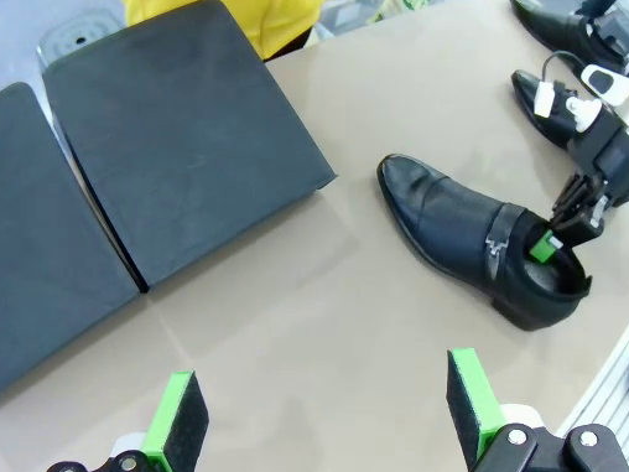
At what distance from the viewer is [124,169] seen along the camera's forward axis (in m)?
0.382

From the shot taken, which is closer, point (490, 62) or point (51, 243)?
point (51, 243)

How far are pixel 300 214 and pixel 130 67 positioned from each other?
240mm

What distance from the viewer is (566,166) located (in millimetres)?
614

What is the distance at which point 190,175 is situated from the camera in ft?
1.321

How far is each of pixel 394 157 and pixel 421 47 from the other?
25.9 centimetres

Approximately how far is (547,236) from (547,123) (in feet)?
0.904

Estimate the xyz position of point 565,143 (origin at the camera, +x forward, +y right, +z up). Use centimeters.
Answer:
(61.0, 38.6, 14.5)

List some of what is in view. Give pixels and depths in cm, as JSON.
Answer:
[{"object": "stand", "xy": [178, 126], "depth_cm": 40.7}, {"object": "shoe", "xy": [478, 238], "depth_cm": 44.7}]

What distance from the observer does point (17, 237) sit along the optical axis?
13.34 inches

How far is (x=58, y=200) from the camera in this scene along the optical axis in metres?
0.357

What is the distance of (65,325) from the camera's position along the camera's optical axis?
341 millimetres

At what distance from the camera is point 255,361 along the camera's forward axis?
1.388 feet

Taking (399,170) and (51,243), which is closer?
(51,243)

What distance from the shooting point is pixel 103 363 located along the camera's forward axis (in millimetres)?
391

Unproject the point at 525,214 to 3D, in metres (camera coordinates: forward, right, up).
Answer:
(0.442, 0.224, 0.023)

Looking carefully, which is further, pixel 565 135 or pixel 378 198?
pixel 565 135

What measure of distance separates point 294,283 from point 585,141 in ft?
1.075
